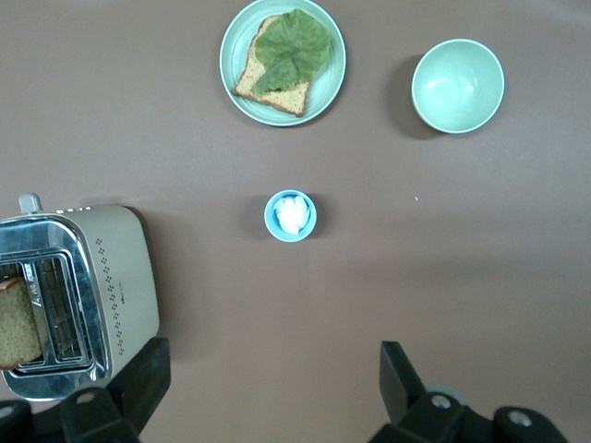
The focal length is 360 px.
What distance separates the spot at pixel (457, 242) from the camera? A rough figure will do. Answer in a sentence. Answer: It's about 61 cm away.
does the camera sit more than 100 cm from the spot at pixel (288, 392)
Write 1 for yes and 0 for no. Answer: 0
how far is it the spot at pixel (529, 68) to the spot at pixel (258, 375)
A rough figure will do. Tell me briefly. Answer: Approximately 69 cm.
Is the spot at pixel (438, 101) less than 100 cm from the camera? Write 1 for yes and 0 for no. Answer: 1
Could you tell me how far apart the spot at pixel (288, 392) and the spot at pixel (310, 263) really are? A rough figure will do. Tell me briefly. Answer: Approximately 24 cm.
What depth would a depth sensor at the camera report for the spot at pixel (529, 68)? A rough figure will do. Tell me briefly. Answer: 57 cm or so.
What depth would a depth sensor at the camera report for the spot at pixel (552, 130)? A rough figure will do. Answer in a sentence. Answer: I'd say 58 cm.
